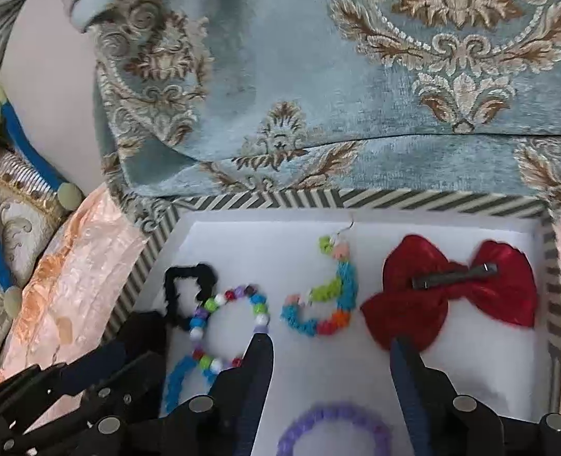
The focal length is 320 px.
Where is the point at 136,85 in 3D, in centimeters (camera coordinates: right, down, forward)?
(-17.1, -16.7, 31.9)

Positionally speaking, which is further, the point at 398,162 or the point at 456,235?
the point at 398,162

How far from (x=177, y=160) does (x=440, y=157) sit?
311mm

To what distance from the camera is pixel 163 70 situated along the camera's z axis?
0.33m

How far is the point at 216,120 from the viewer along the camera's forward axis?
13.55 inches

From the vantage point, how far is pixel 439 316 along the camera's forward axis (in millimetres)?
167

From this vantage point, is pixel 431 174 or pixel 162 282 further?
pixel 162 282

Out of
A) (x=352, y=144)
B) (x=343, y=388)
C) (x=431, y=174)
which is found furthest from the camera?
(x=352, y=144)

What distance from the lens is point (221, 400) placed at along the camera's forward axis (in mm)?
79

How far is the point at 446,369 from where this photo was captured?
0.495ft

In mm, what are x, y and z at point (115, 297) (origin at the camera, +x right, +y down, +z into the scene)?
(-189, 72, 321)

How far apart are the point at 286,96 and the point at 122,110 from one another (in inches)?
8.52

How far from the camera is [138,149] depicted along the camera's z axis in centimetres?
38.0

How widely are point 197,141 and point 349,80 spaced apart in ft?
0.65

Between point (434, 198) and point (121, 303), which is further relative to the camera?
point (121, 303)

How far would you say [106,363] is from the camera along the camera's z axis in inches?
6.86

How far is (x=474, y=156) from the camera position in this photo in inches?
8.58

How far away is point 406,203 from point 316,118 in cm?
12.2

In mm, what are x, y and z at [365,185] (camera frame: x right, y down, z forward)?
(68, -35, 252)

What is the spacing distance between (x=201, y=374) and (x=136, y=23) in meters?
0.37

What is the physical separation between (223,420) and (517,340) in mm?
166

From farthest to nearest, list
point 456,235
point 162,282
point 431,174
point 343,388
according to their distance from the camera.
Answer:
point 162,282 → point 431,174 → point 456,235 → point 343,388

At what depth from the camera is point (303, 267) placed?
0.24m
